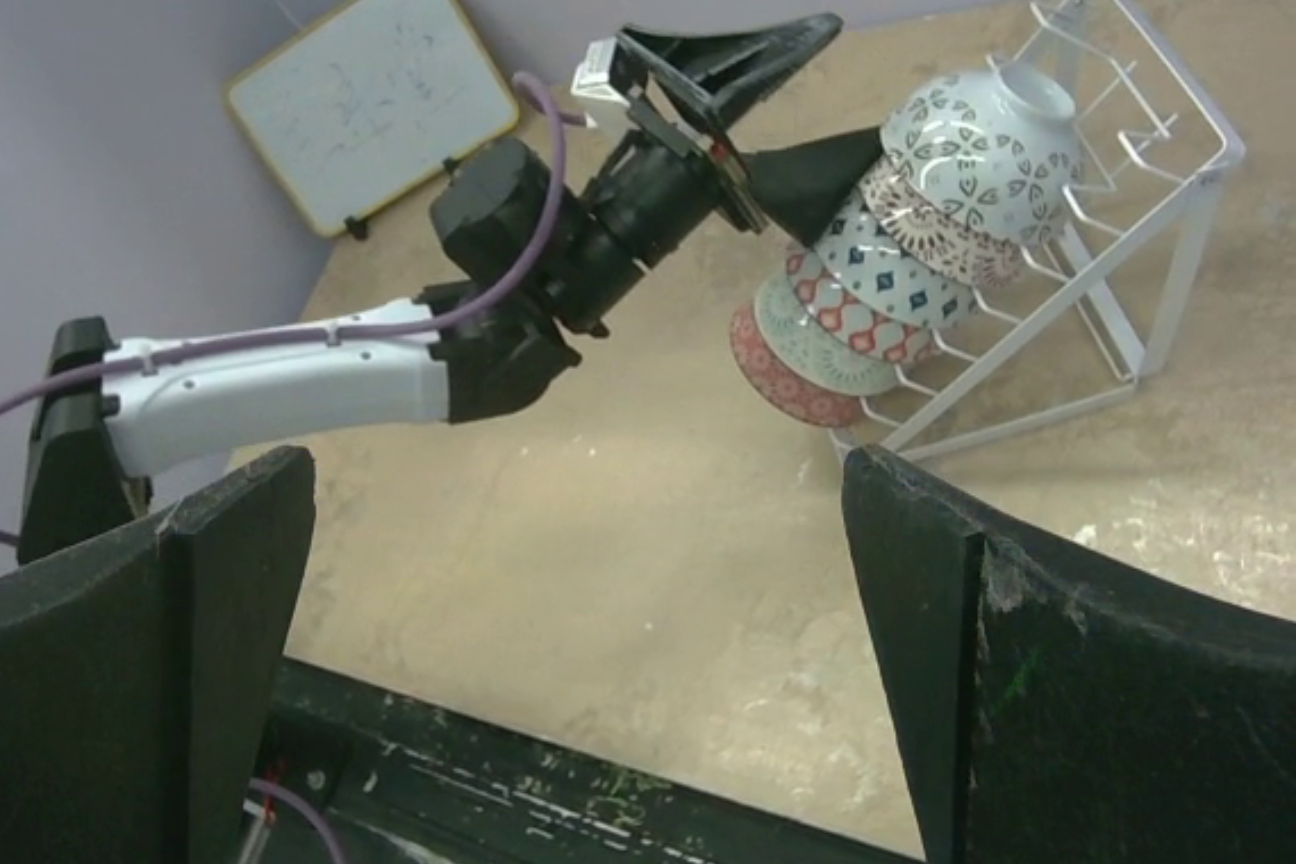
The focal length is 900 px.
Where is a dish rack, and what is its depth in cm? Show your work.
Location: (1072, 51)
Opposite edges: (976, 445), (1165, 39)
Size in the image = √((1165 - 976)² + (445 - 39)²) = 448 px
Real size ≈ 26.6 cm
Depth = focal length · real size / size in the image = 900 · 26.6 / 448 = 53.4 cm
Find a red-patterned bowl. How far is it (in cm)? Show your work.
Location: (778, 383)
Opposite edges: (731, 327), (843, 427)
Size in the image = √((843 - 731)² + (427 - 327)²) = 150 px
Real size ≈ 10.1 cm
Depth = focal length · real size / size in the image = 900 · 10.1 / 150 = 60.6 cm
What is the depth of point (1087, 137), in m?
0.686
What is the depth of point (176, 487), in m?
1.025
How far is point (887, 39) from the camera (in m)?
0.842
